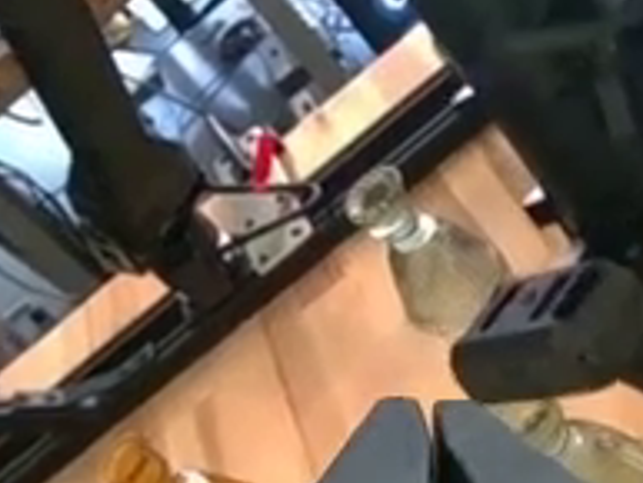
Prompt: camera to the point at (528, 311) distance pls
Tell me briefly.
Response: Looks like 30.8 cm.

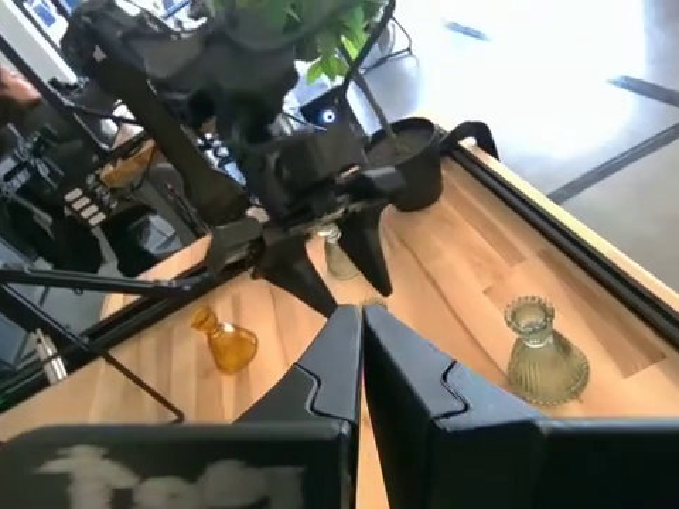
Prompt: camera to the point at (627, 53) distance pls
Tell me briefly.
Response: Looks like 229.5 cm.

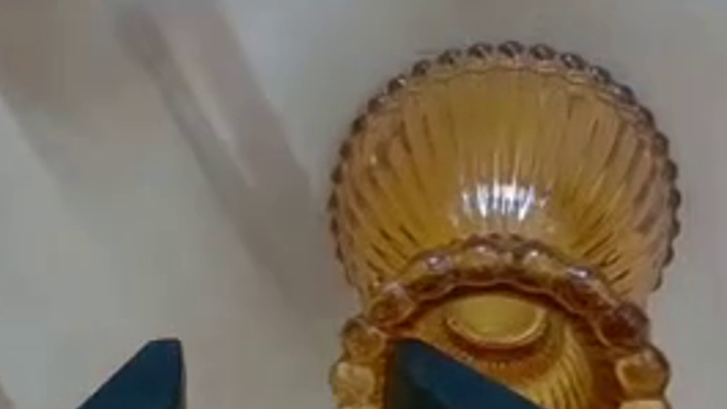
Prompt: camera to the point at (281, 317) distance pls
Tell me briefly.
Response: Looks like 20.8 cm.

